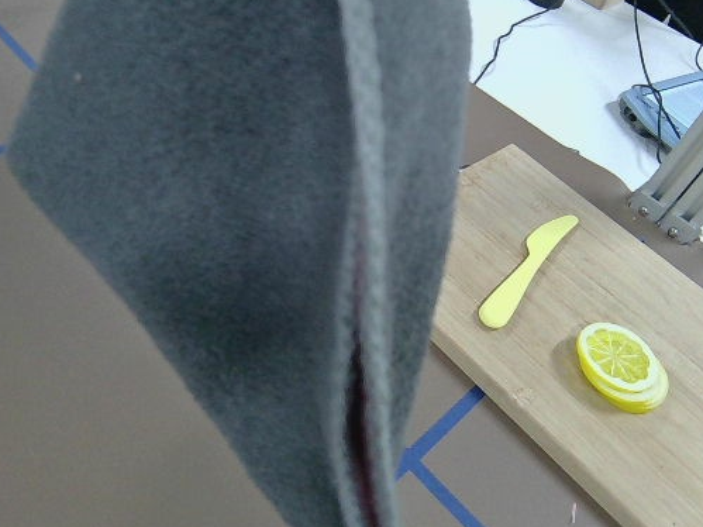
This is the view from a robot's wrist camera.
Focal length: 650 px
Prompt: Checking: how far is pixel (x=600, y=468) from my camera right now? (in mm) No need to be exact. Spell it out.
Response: four hundred thirty-six millimetres

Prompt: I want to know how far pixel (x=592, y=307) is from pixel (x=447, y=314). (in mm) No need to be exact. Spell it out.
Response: one hundred twenty-six millimetres

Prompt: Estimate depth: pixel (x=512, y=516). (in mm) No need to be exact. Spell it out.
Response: four hundred seventeen millimetres

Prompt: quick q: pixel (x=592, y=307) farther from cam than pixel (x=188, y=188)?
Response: yes

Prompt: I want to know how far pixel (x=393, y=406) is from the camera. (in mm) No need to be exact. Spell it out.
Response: one hundred twenty-one millimetres

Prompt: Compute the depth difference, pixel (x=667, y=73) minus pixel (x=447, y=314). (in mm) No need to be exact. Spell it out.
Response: six hundred twenty-two millimetres

